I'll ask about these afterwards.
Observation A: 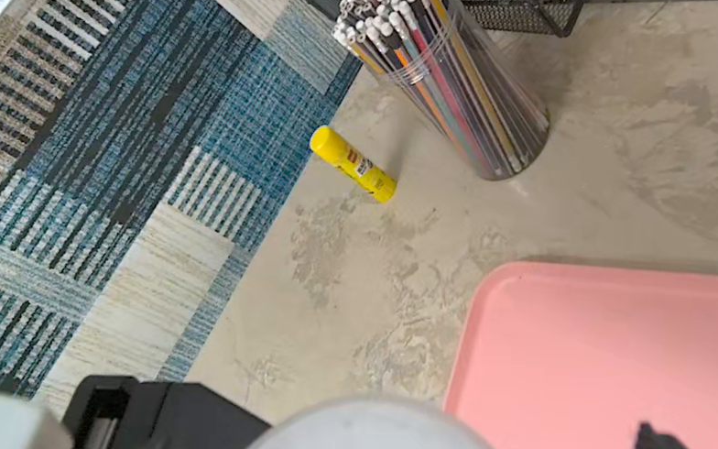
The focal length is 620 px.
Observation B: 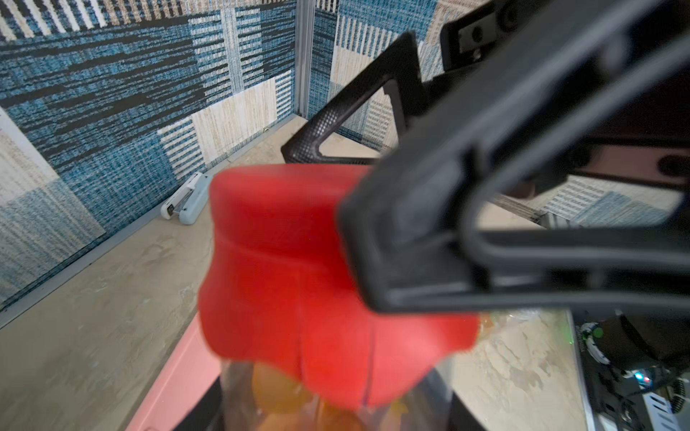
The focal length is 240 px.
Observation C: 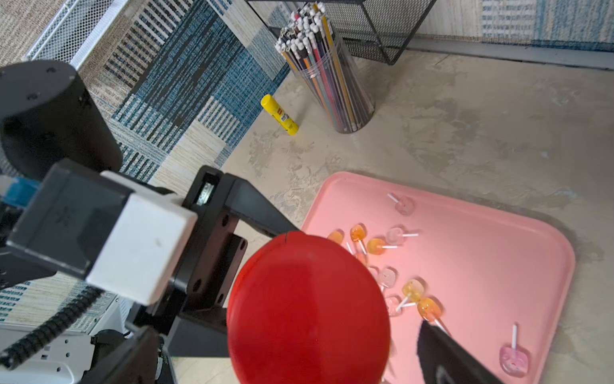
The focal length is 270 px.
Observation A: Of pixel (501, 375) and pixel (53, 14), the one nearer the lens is pixel (501, 375).
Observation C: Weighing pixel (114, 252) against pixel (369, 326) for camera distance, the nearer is pixel (114, 252).
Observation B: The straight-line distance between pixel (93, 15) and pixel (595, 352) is 80.0 cm.
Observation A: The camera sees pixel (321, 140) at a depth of 56.4 cm.
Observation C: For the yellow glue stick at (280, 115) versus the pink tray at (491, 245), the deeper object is the yellow glue stick.
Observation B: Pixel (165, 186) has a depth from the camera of 47.4 cm.
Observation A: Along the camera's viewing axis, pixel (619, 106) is 46.9 cm out.
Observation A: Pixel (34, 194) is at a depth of 65.9 cm.
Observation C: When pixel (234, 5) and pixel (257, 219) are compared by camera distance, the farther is pixel (234, 5).
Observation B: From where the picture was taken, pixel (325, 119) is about 9.8 cm away.
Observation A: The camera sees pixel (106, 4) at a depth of 64.6 cm.
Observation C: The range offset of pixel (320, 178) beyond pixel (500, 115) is 12.2 cm.
